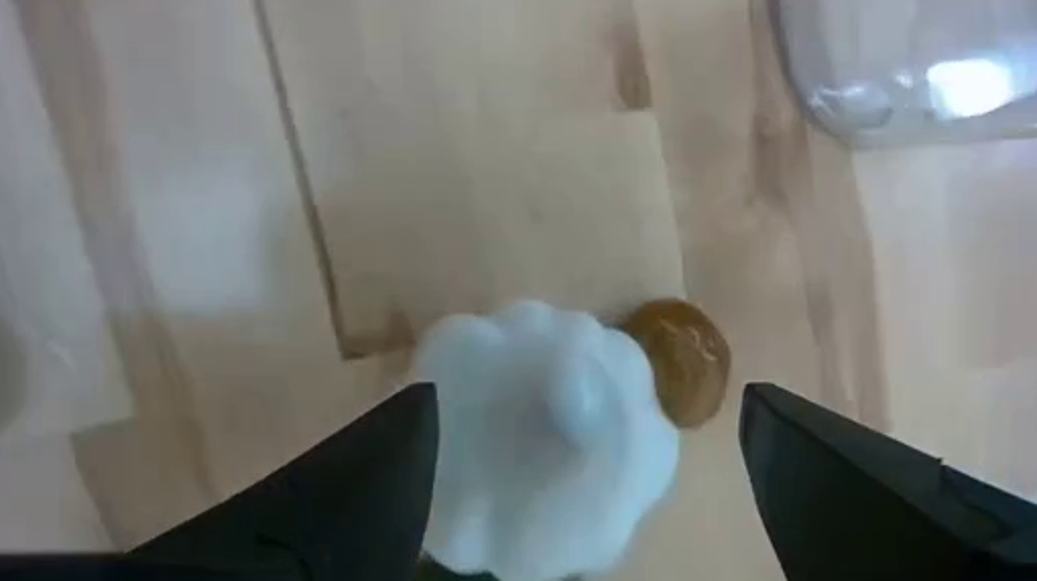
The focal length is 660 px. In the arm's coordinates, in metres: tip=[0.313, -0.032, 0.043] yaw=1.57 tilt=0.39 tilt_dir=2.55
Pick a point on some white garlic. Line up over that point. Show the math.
White garlic: at (545, 445)
Going straight down, the gripper lands at: (595, 412)
Offset right in the picture ≈ -0.008 m
Offset up in the picture ≈ -0.006 m
Picture right, in the arm's axes = (cos(yaw), sin(yaw)) = (cos(1.57), sin(1.57)) = (0.001, 1.000)
Picture up, in the arm's axes = (-sin(yaw), cos(yaw)) = (-1.000, 0.001)
Move = offset right × picture right + offset up × picture up = -0.008 × (0.001, 1.000) + (-0.006) × (-1.000, 0.001) = (0.006, -0.008) m
New position = tip + move = (0.313, -0.032) + (0.006, -0.008) = (0.319, -0.040) m
Length of the move = √(0.006² + (-0.008)²) = 0.010 m
Lined up already (within 0.02 m)? 0.010 < 0.02, so yes
